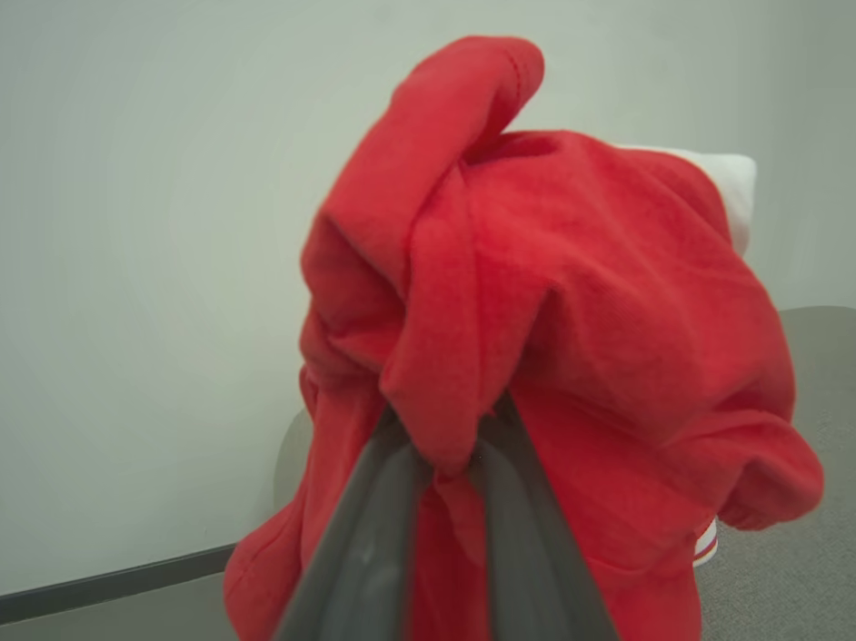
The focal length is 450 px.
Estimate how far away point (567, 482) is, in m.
0.099
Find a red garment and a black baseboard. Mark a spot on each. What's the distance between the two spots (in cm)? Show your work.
Red garment: at (522, 265), depth ≈ 7.8 cm
Black baseboard: at (34, 603), depth ≈ 60.9 cm
Gap across the image ≈ 74.3 cm
Depth gap = 60.9 - 7.8 = 53.1 cm
Distance = √(gap across the image² + depth gap²) = √(74.3² + 53.1²) = 91.3 cm
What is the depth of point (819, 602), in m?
0.288
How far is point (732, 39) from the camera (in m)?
0.597
